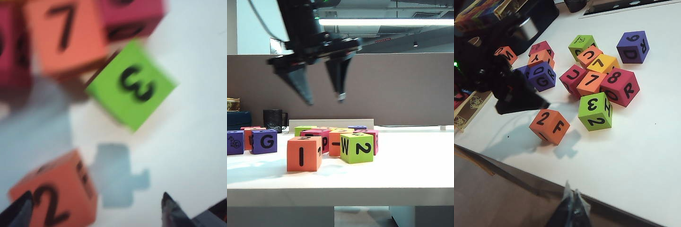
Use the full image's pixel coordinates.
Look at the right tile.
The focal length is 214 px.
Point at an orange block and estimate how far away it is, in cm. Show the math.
Location: (550, 125)
Edges: (536, 115), (564, 135)
Size in pixels = √((564 − 536)² + (135 − 115)²) = 34 px
Real size ≈ 7.0 cm
Distance from the camera = focal length × real size ÷ size in pixels = 214 × 7.0 ÷ 34 = 44.1 cm
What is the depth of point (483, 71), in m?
0.272
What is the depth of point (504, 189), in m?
1.431
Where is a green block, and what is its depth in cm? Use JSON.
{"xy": [595, 111], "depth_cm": 38.5}
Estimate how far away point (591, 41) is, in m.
0.558
